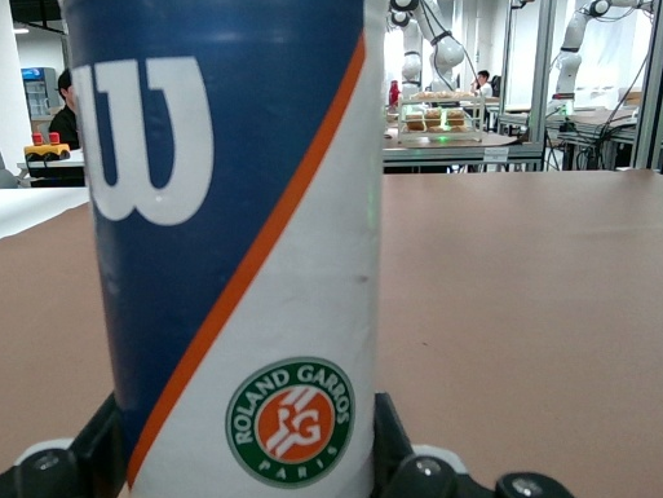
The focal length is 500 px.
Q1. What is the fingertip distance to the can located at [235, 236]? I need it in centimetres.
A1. Roughly 9 centimetres

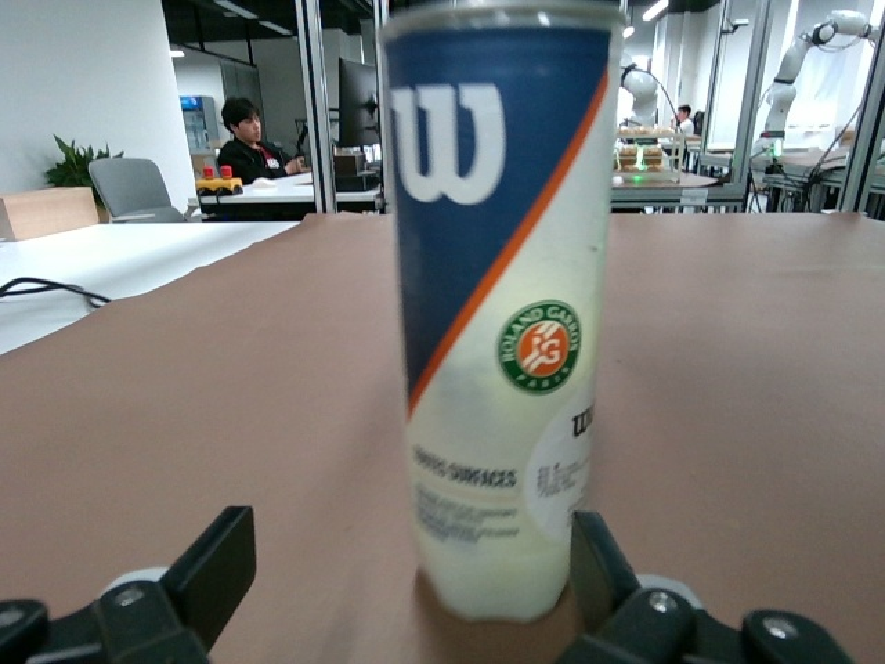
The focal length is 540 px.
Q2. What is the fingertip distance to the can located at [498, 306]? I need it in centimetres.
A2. Roughly 8 centimetres

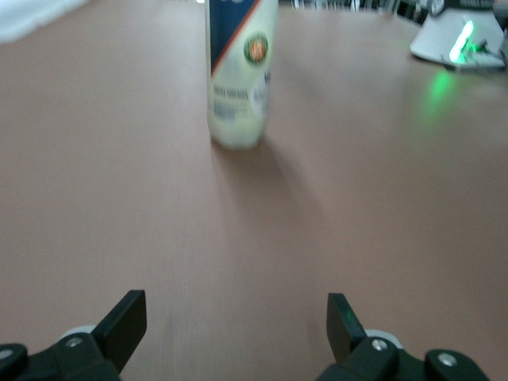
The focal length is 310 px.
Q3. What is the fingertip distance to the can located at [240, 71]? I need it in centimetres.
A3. Roughly 25 centimetres

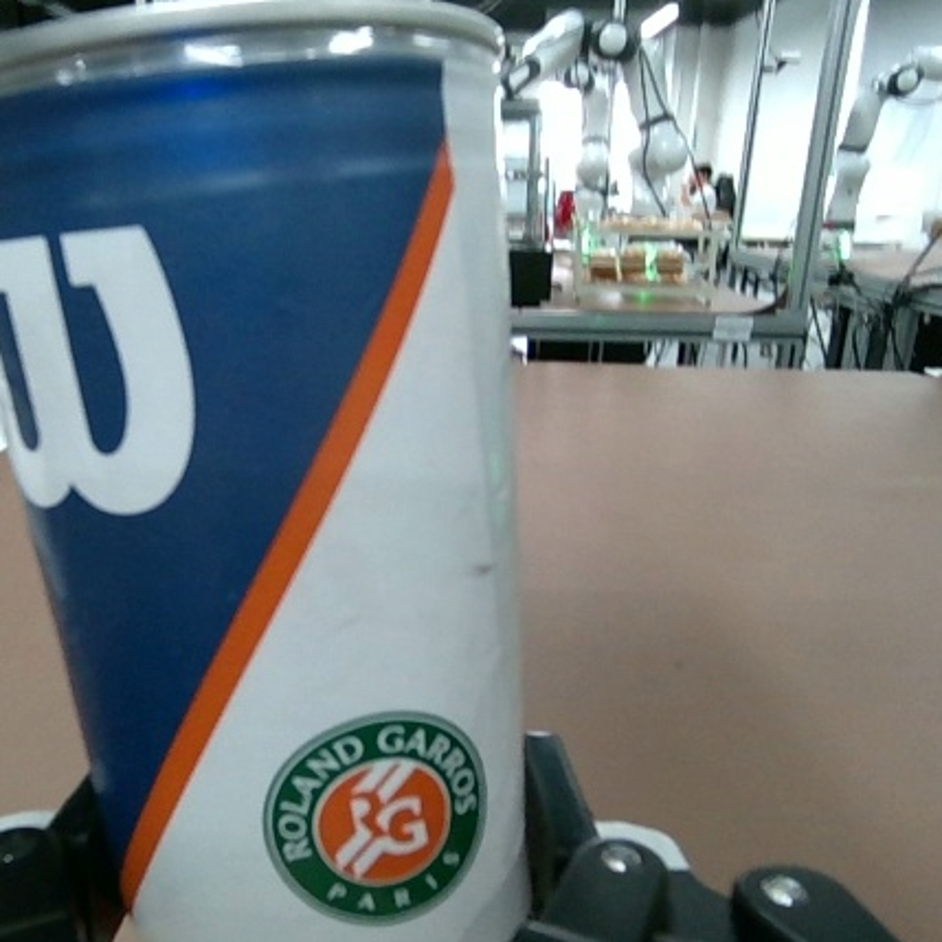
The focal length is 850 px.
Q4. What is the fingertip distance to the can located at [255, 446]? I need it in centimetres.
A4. Roughly 10 centimetres

